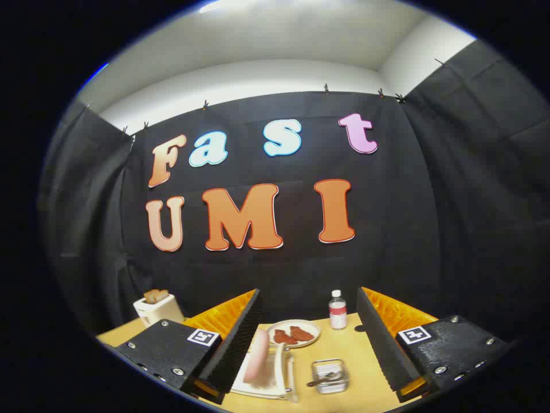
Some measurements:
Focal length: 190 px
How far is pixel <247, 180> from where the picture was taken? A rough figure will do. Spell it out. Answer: Eight hundred twenty millimetres.
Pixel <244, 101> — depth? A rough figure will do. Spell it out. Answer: Nine hundred thirty-five millimetres.
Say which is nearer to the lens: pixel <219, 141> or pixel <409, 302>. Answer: Pixel <409, 302>.
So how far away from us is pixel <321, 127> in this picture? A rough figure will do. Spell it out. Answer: Eight hundred thirty-nine millimetres.
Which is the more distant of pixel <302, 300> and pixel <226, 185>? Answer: Pixel <226, 185>.
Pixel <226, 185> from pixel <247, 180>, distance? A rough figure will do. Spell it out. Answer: One hundred one millimetres.
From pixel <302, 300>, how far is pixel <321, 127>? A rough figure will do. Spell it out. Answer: Nine hundred twenty-five millimetres.
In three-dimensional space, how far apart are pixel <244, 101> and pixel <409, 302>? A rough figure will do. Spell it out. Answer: One thousand four hundred ninety-nine millimetres.
